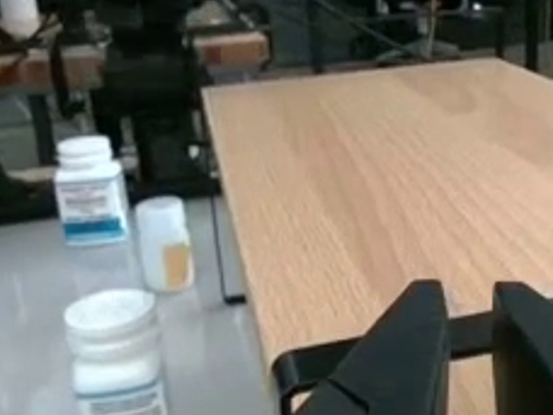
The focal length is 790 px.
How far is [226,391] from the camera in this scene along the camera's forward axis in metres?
0.44

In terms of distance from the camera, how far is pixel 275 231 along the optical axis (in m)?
0.26

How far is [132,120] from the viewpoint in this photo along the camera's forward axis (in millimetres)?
750

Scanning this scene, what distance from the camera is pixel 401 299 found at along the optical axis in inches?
3.85

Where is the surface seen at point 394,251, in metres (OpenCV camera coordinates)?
(0.035, 0.013, 0.234)

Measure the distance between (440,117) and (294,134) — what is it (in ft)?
0.23

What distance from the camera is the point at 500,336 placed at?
3.72 inches

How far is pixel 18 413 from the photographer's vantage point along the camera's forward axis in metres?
0.46

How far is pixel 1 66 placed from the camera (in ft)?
5.97

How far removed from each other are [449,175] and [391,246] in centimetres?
6.9

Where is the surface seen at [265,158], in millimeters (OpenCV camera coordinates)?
(-3, -20, 338)

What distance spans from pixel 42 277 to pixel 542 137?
426 millimetres

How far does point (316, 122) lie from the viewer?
39.0 cm

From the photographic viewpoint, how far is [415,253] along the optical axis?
0.23 m

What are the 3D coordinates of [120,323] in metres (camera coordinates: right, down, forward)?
(-0.066, 0.050, 0.361)

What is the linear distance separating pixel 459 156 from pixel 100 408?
19.0 cm

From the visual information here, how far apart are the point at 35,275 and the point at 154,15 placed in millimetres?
230
